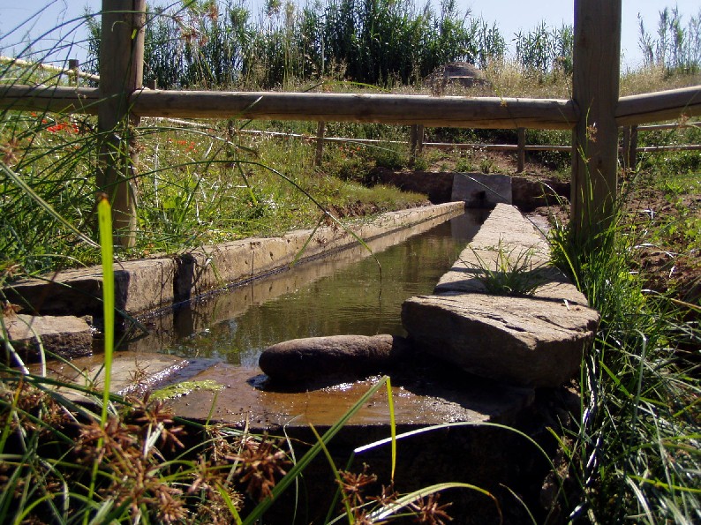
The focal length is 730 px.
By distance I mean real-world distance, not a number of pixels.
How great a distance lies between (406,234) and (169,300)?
436cm

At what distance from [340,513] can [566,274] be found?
195cm

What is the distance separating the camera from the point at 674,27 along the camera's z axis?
793 inches

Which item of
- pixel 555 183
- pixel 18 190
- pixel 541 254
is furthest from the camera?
pixel 555 183

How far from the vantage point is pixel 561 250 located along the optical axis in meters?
3.45

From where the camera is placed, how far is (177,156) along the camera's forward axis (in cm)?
495

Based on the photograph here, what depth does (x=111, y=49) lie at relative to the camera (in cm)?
337

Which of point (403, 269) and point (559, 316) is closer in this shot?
point (559, 316)

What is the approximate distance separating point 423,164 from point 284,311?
10.5 m

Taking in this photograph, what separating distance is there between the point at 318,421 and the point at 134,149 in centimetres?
121

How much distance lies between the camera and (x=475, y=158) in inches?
626

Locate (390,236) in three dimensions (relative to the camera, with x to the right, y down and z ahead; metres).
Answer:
(0.40, -0.26, 7.23)

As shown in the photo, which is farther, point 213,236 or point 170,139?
point 170,139

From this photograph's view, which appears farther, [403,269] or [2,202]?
[403,269]

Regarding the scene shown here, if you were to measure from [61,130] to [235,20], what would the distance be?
6.51 meters

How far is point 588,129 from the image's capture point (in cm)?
316

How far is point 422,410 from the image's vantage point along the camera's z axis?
195 cm

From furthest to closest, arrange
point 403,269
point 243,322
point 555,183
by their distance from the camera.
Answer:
point 555,183
point 403,269
point 243,322

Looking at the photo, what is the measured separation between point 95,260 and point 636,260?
2497 millimetres

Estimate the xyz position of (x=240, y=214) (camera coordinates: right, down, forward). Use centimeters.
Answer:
(-79, -34, 523)

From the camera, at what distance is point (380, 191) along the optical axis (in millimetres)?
9969

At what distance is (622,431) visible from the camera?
6.62ft

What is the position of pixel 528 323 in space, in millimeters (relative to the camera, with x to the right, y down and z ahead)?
(548, 188, 2252)
